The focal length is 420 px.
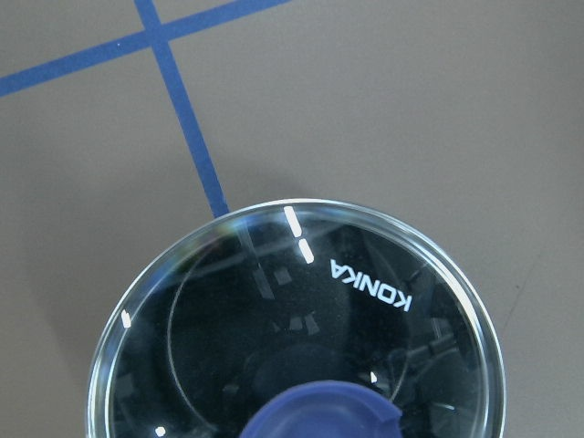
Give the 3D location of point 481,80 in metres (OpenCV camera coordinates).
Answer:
(0.122, -0.090, 0.272)

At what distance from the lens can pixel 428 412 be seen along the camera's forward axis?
22.4cm

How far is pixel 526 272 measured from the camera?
0.282m

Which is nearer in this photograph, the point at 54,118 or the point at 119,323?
the point at 119,323

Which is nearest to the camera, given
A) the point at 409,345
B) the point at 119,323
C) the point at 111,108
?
the point at 119,323

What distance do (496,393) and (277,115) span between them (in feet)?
0.640

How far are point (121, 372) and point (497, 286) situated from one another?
23.4 cm

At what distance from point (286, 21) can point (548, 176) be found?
0.198 m

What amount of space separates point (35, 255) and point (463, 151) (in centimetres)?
27.4

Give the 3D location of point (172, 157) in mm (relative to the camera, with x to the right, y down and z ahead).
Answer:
(-72, -39, 258)

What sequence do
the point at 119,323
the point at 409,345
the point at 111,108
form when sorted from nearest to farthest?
the point at 119,323 < the point at 409,345 < the point at 111,108

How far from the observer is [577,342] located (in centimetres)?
28.8

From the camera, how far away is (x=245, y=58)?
258mm

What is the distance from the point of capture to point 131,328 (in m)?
0.211

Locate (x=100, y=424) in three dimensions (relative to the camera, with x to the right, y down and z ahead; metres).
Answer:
(-0.088, 0.094, 0.195)

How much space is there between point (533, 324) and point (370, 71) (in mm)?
200

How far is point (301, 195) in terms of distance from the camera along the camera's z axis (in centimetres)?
26.6

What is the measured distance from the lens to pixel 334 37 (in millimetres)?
263

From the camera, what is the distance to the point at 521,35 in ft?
0.896

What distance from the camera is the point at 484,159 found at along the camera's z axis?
27.5cm

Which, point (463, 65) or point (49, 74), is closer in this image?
point (49, 74)

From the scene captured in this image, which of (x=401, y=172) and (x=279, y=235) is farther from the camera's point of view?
(x=401, y=172)

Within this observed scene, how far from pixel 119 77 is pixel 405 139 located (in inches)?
7.07
